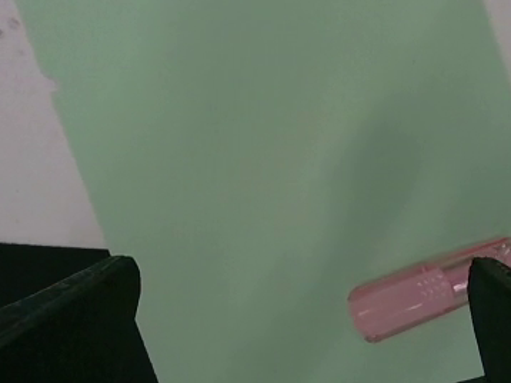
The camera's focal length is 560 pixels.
**Question:** Along the approach direction, how far must the gripper still advance to reach the pink marker at [434, 286]? (in centimetres)
**Answer:** 5.2 cm

**Question:** gripper pushed 10 cm where it points... still short of the green clipboard at [277, 103]?
**Answer:** Yes

**Question:** What's the sideways correction so the jaws line up with the green clipboard at [277, 103]? (in centimetres)
**Answer:** 1.7 cm to the left

